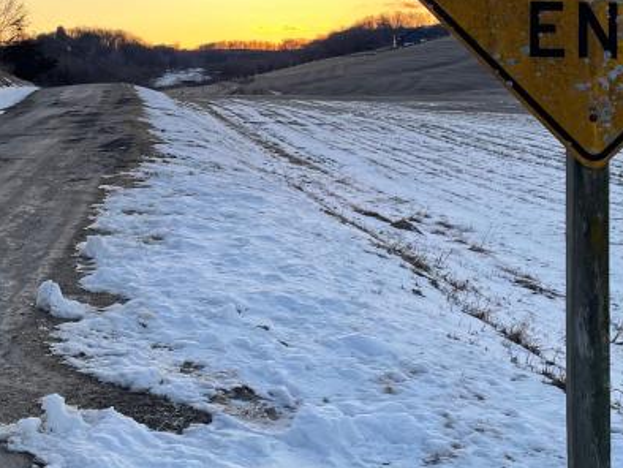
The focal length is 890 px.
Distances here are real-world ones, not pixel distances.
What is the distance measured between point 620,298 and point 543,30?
8.79m

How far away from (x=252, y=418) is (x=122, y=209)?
5922mm

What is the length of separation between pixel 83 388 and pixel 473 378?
247cm

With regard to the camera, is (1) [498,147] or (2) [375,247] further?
(1) [498,147]

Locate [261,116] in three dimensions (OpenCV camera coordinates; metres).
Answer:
(-1.99, -4.69, 35.52)

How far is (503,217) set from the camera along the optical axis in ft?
50.5

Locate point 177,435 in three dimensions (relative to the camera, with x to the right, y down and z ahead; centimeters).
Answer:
(-68, 101, 461)

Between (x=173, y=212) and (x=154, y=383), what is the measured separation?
17.5 feet

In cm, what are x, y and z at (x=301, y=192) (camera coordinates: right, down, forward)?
(-19, -69, 1460)

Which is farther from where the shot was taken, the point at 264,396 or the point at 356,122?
the point at 356,122

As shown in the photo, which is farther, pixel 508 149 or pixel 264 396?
pixel 508 149

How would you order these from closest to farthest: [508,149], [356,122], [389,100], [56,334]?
[56,334], [508,149], [356,122], [389,100]

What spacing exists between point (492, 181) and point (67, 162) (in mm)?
9642

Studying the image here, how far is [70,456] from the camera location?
13.7ft

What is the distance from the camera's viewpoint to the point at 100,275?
7385mm

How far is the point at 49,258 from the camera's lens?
26.2ft

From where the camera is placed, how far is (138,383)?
519 centimetres

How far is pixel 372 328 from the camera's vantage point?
6.69 metres

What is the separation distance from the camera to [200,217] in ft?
33.5

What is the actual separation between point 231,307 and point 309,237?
3.22 metres

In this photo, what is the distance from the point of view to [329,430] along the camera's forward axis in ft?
15.9

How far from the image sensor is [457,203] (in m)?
16.6

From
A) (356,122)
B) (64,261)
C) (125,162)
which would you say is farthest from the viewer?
(356,122)
